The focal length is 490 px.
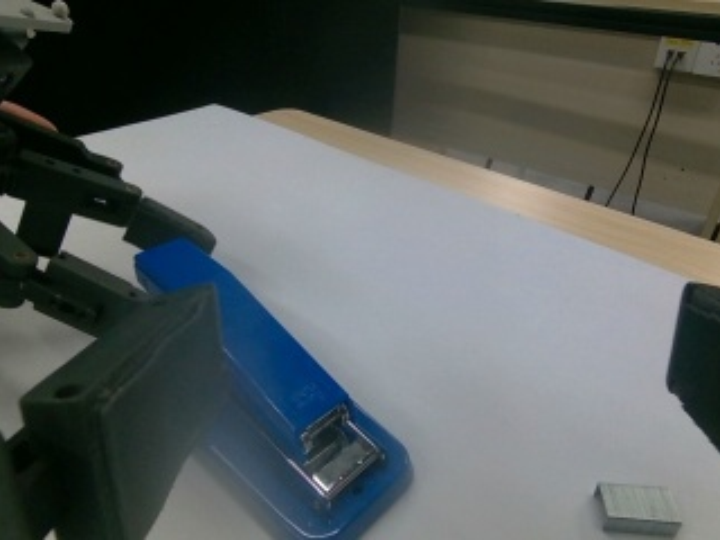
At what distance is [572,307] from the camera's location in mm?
250

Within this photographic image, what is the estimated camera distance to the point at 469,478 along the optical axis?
17.2cm

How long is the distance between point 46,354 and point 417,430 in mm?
173

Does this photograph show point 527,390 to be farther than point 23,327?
No

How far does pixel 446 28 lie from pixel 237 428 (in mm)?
1498

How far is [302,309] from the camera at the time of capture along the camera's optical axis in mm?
258

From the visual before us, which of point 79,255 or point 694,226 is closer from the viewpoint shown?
point 79,255

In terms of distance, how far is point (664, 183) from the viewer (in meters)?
1.224

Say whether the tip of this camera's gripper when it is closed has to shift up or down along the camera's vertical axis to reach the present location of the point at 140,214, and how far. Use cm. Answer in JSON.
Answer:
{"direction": "up", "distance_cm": 3.2}

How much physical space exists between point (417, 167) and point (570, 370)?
0.295 m

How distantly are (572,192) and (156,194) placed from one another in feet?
4.221

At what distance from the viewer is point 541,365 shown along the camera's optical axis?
0.216m

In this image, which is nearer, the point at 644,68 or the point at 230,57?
the point at 230,57

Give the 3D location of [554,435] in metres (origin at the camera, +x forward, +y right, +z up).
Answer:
(0.185, 0.076, -0.065)

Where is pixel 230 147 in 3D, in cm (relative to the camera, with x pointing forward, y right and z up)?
(46.1, -11.7, 11.3)

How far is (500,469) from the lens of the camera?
0.174 metres

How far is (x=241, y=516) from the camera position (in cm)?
16.5

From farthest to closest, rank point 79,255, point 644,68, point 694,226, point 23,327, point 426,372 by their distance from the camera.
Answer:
point 694,226 → point 644,68 → point 79,255 → point 23,327 → point 426,372

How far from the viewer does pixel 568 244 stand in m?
0.303

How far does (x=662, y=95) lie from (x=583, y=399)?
1.241 meters

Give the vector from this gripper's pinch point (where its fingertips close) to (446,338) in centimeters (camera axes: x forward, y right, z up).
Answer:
(12.3, 2.4, -2.7)

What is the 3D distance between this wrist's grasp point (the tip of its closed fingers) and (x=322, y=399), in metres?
0.066

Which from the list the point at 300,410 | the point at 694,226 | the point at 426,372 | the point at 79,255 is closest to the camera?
the point at 300,410

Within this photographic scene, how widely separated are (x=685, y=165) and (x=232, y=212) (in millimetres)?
1254

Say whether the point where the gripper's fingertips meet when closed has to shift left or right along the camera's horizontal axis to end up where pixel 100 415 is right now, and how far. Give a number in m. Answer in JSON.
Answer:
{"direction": "left", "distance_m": 0.047}

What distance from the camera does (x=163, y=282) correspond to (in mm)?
194

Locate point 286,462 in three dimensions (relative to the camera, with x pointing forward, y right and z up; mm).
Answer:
(161, -23, -62)
